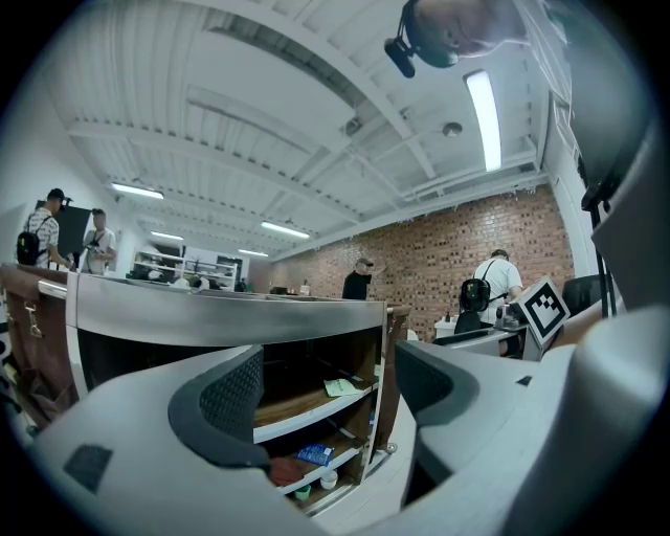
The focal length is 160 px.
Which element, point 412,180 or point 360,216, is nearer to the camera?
point 412,180

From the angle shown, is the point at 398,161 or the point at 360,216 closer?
the point at 398,161

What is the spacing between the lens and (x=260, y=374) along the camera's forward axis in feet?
0.325

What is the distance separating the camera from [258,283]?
501.8 centimetres

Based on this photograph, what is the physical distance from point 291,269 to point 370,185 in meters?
4.291

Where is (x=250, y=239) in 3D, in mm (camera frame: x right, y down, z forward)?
(-2586, -823, 4629)

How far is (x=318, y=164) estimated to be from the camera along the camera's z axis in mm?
2137

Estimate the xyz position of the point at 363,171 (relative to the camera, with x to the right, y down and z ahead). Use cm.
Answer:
(42.8, -130.4, 197.9)

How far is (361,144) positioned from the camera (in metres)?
1.751

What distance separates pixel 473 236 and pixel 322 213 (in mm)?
3047

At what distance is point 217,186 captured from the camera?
8.324 ft

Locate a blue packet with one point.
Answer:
(315, 455)

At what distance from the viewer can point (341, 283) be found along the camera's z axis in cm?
383.7

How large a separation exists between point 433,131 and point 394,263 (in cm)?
219.0

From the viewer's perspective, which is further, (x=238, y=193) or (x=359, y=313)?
(x=238, y=193)

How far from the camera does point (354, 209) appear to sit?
352.6 centimetres

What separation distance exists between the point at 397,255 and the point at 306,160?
7.412 ft

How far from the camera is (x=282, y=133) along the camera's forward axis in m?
1.314
